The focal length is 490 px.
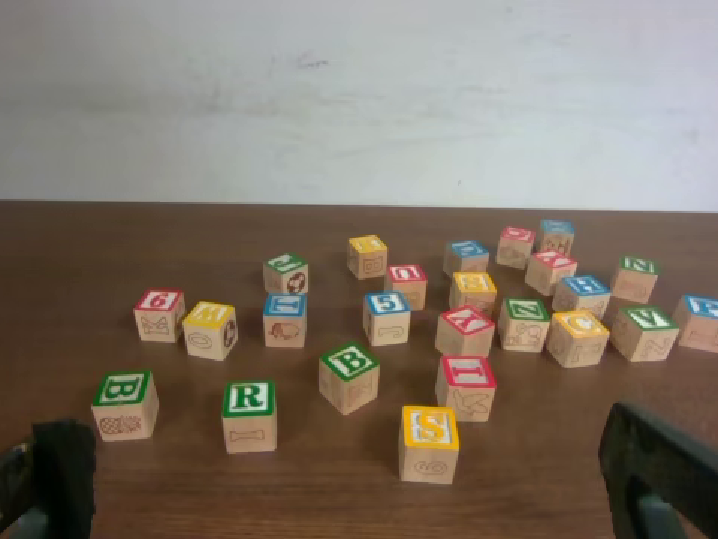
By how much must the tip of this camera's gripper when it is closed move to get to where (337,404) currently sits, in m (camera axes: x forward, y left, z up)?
(0.227, 0.009, -0.056)

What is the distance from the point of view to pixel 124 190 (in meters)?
0.621

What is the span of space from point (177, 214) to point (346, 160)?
21.9cm

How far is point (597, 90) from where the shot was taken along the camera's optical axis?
22.20 inches

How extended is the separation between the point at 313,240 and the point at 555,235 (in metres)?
0.255

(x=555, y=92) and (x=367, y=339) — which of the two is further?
(x=555, y=92)

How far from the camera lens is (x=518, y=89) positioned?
562mm

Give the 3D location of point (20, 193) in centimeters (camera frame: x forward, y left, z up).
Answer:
(62.2, 45.3, 10.1)

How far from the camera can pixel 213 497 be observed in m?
0.265

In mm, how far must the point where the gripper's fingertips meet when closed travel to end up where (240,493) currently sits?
205

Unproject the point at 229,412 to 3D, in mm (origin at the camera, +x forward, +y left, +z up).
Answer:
(277, 75, -83)

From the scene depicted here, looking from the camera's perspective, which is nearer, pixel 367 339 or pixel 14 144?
pixel 367 339

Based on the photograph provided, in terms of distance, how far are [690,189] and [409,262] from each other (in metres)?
0.396

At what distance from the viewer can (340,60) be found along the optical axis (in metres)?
0.542

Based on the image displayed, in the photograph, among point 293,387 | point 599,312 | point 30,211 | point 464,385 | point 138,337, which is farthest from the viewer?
point 30,211

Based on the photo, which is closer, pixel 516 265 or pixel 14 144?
pixel 516 265

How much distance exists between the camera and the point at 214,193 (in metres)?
0.623

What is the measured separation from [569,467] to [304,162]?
442 millimetres

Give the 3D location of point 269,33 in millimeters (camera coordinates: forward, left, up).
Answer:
(527, 98, 258)

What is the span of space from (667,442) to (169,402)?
0.308m

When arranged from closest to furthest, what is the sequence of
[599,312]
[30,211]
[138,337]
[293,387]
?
[293,387], [138,337], [599,312], [30,211]

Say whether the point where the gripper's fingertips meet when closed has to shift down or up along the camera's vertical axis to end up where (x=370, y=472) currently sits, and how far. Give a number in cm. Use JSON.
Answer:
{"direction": "down", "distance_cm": 8.5}

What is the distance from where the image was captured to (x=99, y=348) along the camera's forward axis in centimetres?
36.8

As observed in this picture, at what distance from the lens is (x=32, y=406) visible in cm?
31.4

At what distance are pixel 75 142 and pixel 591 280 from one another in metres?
0.600

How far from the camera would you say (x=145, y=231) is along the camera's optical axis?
548 mm

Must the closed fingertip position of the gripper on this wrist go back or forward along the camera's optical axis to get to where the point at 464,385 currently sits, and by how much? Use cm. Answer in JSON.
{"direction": "forward", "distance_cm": 21.4}
